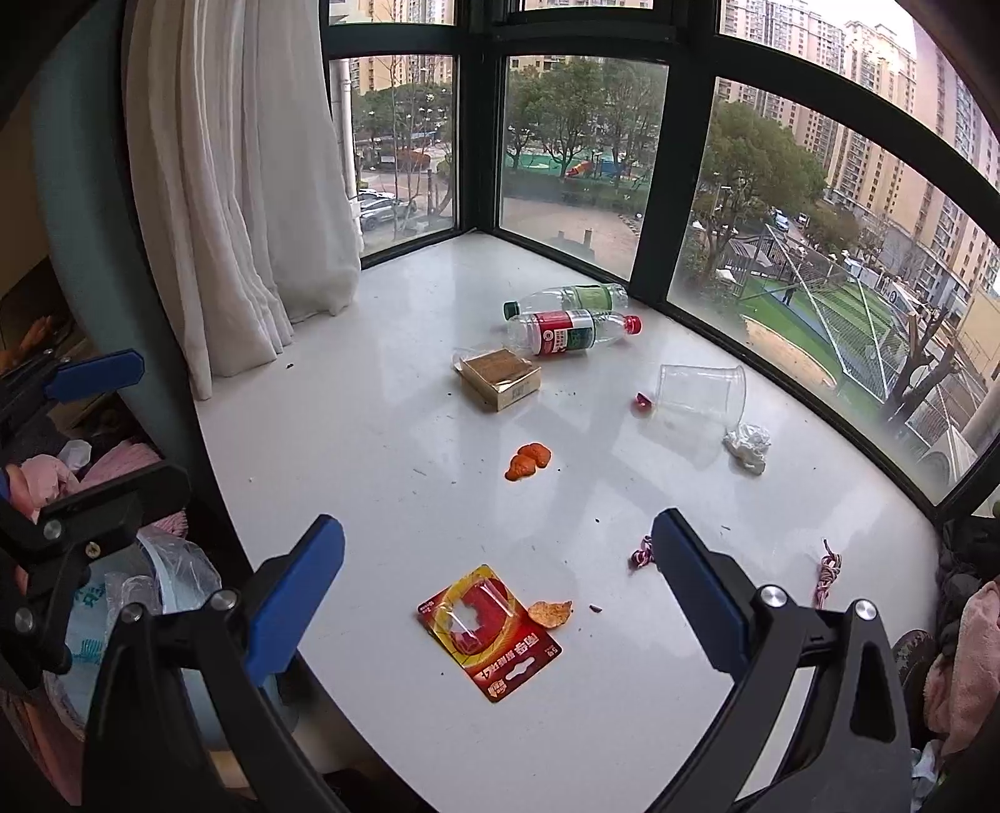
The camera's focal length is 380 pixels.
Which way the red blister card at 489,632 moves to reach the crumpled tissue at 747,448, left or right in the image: right.
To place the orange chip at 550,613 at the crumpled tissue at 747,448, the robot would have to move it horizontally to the right in the image.
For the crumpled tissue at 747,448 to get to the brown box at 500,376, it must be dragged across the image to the left.
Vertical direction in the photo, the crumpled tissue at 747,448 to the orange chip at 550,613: down.
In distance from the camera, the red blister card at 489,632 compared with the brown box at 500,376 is closer.
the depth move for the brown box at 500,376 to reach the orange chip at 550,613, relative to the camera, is closer
